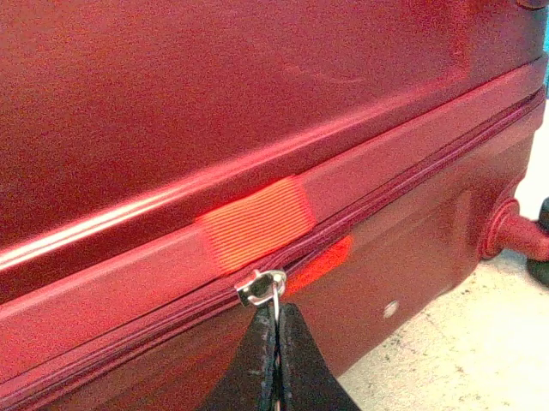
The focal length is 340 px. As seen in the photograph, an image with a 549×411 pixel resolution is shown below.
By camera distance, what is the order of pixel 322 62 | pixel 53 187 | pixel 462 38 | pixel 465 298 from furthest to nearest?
pixel 465 298
pixel 462 38
pixel 322 62
pixel 53 187

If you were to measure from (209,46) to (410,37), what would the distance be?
0.087 metres

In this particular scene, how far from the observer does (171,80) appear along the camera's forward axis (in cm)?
9.4

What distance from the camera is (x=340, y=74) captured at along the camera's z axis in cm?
12.3

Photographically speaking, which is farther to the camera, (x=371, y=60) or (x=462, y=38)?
(x=462, y=38)

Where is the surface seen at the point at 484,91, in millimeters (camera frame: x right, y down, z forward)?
(105, -58, 167)

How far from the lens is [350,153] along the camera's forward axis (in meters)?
0.130

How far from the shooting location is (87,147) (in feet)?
0.287

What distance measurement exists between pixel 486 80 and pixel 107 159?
18.1 cm

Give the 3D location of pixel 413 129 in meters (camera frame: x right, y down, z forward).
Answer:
(0.060, -0.033, 0.145)

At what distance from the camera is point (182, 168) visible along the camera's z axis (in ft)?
0.328

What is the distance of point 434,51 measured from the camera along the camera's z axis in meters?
0.145

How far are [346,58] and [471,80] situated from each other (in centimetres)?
8.1

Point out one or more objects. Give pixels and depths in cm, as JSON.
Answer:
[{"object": "zipper", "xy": [419, 172], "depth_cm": 15.2}]

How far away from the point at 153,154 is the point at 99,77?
2.4 cm

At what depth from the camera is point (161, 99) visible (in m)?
0.094

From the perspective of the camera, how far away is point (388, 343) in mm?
208

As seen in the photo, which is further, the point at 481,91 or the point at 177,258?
the point at 481,91
